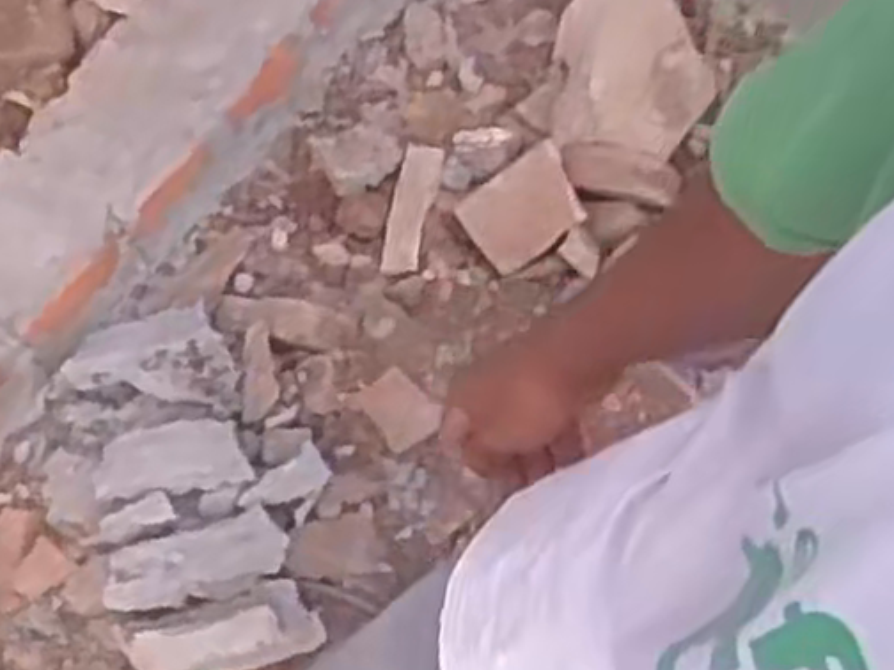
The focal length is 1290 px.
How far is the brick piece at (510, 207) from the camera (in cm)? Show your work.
Edge pixels: (462, 230), (562, 156)
True span ≈ 14.1 cm
Span in the image = √((562 − 462)² + (230 − 156)²) = 124 px
Distance from the camera = focal length × true span / span in the image = 1290 × 14.1 / 124 = 146.7 cm
